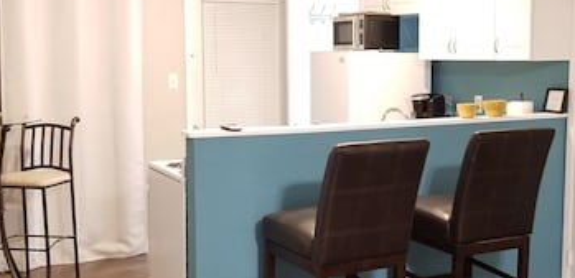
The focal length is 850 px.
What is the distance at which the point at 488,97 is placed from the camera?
5.13 metres

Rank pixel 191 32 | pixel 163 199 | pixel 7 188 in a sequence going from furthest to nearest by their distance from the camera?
pixel 191 32
pixel 7 188
pixel 163 199

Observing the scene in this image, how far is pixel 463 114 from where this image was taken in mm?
4310

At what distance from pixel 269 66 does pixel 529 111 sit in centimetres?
255

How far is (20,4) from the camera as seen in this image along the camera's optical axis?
549 centimetres

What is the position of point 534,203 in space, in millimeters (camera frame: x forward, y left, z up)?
(3744, -1110, -287)

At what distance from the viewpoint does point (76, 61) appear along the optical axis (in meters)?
5.65

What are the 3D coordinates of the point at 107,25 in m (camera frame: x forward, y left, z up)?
(5.76, 1.17, 0.74)

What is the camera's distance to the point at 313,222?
340 cm

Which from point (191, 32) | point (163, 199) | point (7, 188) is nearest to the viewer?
point (163, 199)

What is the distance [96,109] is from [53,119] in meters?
0.28

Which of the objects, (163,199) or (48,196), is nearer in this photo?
(163,199)

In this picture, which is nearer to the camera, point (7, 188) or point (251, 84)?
point (7, 188)

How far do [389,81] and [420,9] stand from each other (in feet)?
1.82

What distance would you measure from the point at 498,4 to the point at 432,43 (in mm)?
665

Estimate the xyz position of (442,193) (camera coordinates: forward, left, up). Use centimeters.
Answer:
(417, -77, -27)

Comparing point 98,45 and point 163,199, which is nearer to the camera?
point 163,199

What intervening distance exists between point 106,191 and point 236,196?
7.91 feet

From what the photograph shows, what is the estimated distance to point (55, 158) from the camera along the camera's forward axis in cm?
568

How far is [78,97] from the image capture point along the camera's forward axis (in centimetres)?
568

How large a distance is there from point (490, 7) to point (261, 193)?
1.81 meters

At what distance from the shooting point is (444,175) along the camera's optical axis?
4185mm

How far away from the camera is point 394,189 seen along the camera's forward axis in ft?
10.8
